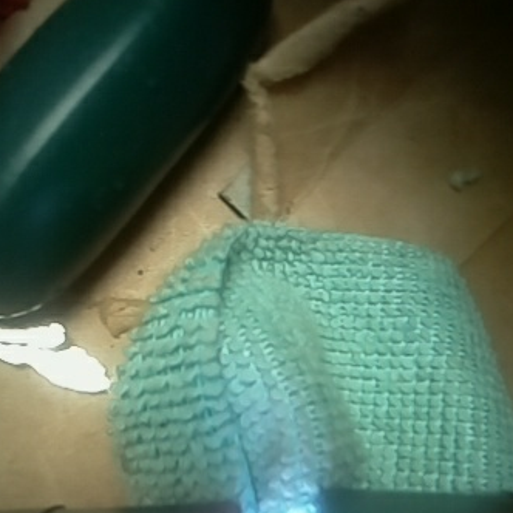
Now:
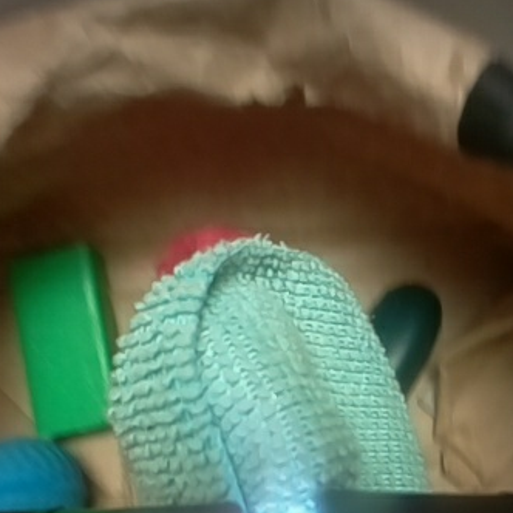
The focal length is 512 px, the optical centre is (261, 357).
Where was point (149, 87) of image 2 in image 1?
out of view
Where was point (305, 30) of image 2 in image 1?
out of view
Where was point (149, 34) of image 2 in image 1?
out of view
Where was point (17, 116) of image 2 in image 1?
out of view
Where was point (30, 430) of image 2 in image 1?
out of view
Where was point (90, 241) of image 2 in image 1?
out of view
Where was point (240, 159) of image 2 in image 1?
out of view
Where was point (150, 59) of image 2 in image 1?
out of view
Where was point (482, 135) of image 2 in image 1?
out of view
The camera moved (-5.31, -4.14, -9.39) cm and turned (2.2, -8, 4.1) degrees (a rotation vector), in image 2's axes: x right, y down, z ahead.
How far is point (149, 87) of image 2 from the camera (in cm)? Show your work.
In image 1: out of view, so can't triangulate
Depth by eye ~ 10.1 cm
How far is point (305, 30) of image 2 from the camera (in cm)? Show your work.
In image 1: out of view, so can't triangulate
Depth by eye ~ 9.8 cm
